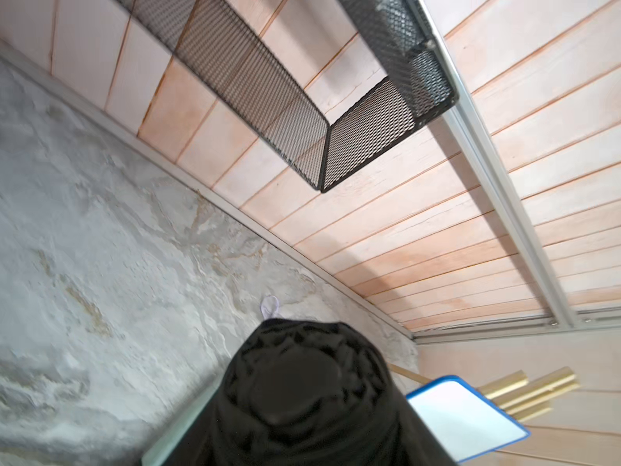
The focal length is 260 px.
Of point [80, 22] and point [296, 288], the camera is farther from point [296, 288].
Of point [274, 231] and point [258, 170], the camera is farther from point [274, 231].
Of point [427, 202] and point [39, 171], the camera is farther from point [427, 202].
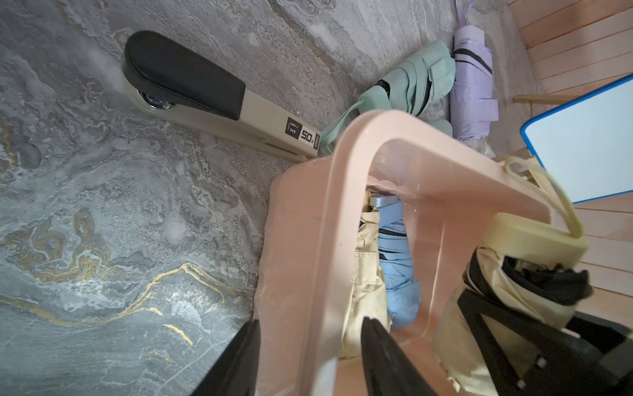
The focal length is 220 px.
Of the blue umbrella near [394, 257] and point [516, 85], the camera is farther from point [516, 85].
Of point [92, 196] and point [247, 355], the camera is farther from point [92, 196].
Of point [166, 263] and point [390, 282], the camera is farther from point [390, 282].
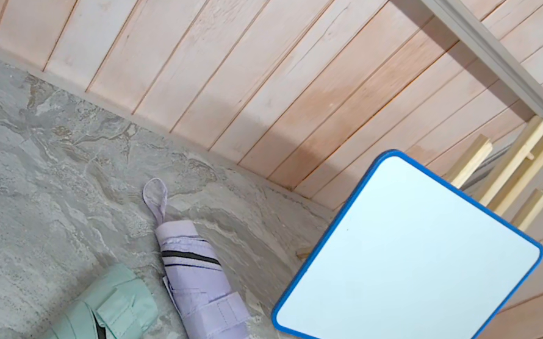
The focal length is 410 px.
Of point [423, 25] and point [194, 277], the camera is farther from point [423, 25].
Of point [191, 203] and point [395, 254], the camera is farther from point [191, 203].
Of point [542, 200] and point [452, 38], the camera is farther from point [452, 38].
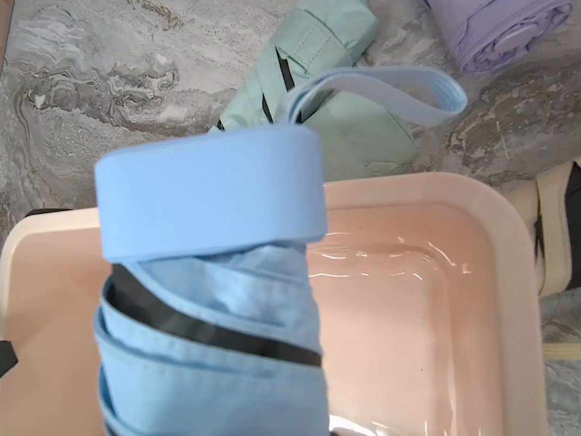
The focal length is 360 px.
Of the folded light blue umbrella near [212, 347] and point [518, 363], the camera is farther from point [518, 363].
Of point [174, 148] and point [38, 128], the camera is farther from point [38, 128].
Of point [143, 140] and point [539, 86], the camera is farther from point [143, 140].
